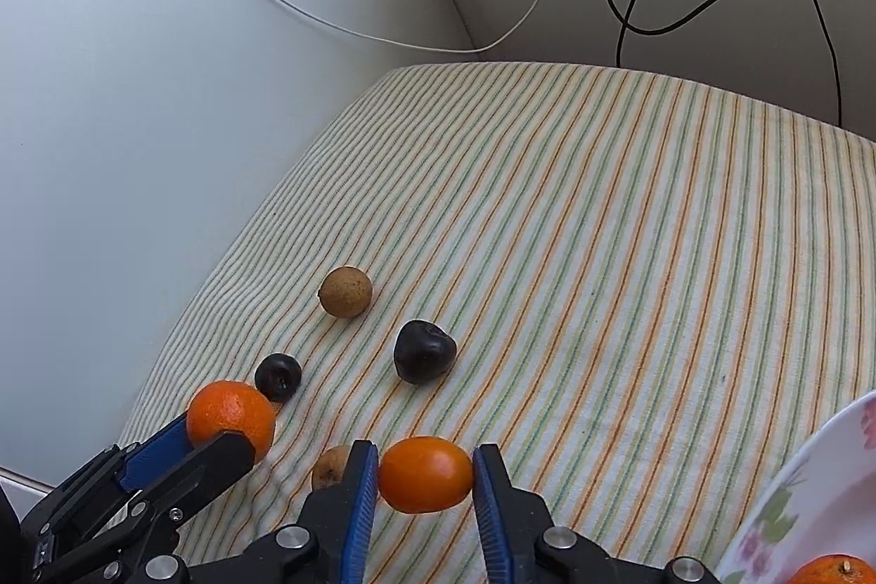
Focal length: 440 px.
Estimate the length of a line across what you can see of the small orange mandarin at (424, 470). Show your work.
Physical size ≈ 2.2 cm
Endpoints: (421, 435), (429, 512)
Size in the image = √((429 − 421)² + (512 − 435)²) = 77 px
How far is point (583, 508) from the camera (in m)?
0.126
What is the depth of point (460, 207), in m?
0.213
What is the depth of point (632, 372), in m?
0.140
